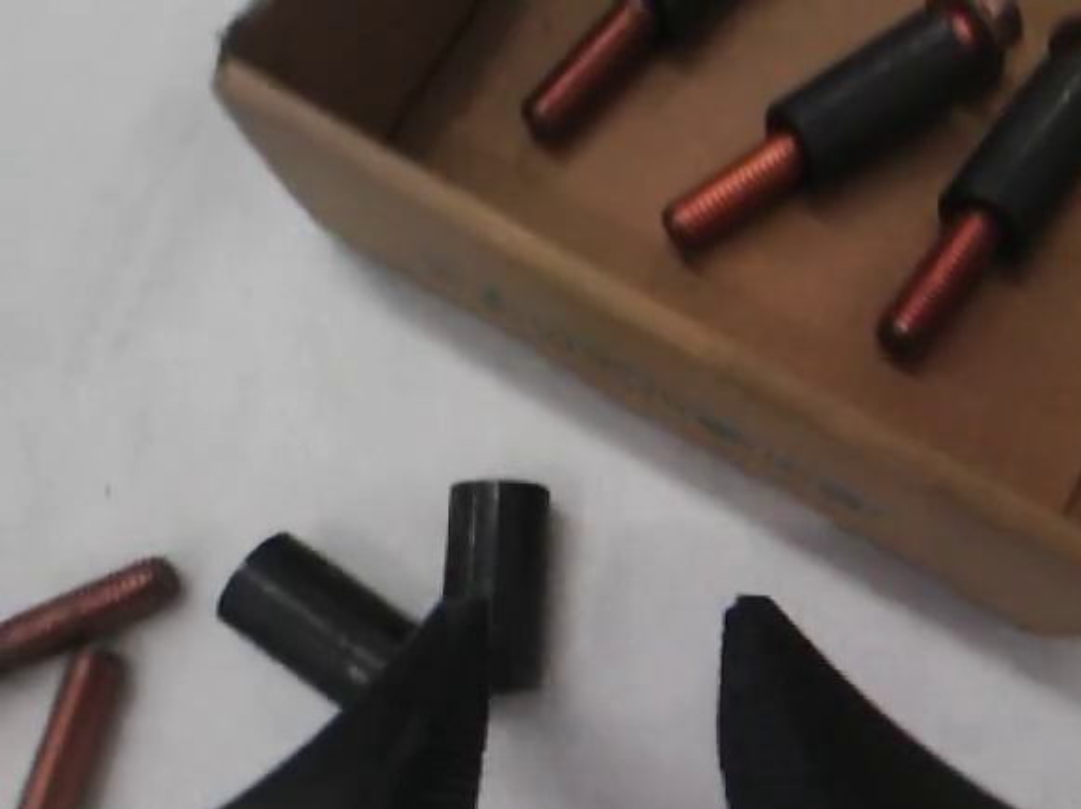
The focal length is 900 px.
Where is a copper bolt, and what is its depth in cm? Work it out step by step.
Location: (105, 605)
Edges: (73, 590), (95, 639)
Apparent span = √((95 - 73)² + (639 - 590)²) = 54 px
True span ≈ 1.0 cm
Depth = focal length × true span / apparent span = 900 × 1.0 / 54 = 16.7 cm
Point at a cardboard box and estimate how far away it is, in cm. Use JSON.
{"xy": [1024, 465], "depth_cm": 17.7}
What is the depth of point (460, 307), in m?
0.179
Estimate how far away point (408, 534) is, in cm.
16.8
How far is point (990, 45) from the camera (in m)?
0.181
